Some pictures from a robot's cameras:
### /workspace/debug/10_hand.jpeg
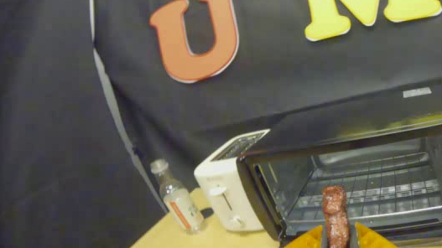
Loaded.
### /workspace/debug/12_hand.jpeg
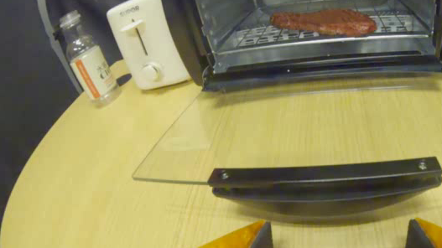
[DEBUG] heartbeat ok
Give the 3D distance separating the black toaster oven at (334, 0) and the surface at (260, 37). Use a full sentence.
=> The distance of the black toaster oven at (334, 0) from the surface at (260, 37) is about 7.4 inches.
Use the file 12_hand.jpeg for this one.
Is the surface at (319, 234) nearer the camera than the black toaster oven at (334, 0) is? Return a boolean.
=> True
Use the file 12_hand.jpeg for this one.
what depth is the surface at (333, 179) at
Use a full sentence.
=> The photo places the surface at (333, 179) at a depth of 4.9 inches.
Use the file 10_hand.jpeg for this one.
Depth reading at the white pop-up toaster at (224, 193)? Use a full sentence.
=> Seen from the camera, the white pop-up toaster at (224, 193) lies at a depth of 18.1 inches.
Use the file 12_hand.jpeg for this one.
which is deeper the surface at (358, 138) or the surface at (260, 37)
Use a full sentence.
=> Between the surface at (358, 138) and the surface at (260, 37), the one lying at greater depth is the surface at (260, 37).
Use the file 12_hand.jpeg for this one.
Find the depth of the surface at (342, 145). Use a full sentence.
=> The surface at (342, 145) lies at roughly 8.0 inches from the camera.
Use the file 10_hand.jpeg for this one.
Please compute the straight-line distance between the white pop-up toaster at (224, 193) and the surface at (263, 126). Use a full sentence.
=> The direct distance between the white pop-up toaster at (224, 193) and the surface at (263, 126) works out to 12.4 inches.
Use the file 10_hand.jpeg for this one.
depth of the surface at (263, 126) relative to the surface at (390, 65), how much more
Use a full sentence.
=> Along the optical axis, the surface at (263, 126) is offset behind the surface at (390, 65) by 7.8 inches.
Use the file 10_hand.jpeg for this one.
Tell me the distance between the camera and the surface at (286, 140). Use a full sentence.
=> Along the camera's viewing axis, the surface at (286, 140) is 14.0 inches out.
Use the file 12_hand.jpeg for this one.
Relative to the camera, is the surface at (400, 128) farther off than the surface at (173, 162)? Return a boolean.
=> False
